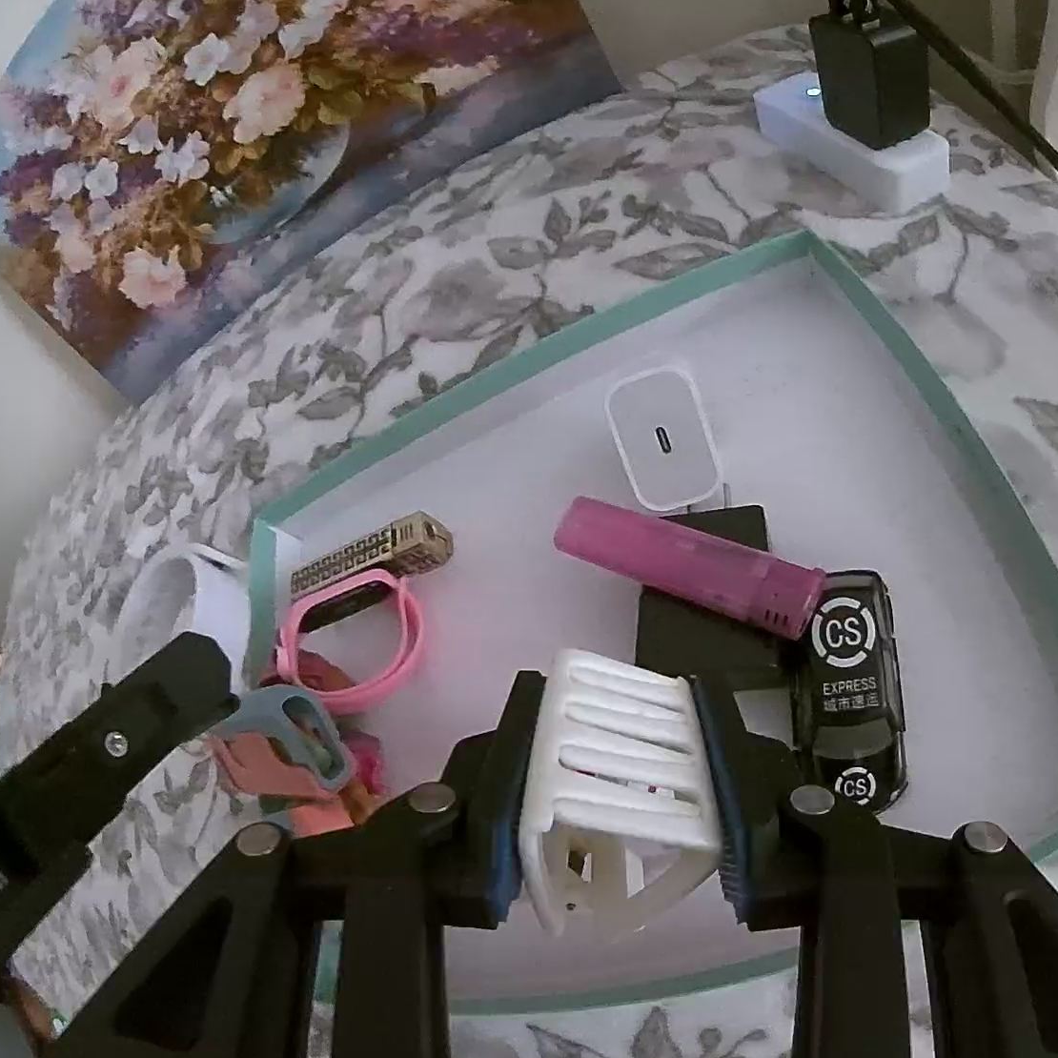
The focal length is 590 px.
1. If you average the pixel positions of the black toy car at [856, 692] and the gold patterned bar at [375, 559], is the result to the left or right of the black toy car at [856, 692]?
Left.
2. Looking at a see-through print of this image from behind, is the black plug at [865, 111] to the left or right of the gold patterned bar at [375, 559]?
Left.
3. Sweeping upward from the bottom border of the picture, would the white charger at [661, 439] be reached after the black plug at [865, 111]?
No.
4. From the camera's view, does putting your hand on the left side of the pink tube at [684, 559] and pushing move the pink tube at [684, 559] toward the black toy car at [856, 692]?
Yes.
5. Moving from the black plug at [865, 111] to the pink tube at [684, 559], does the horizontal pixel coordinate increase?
No.
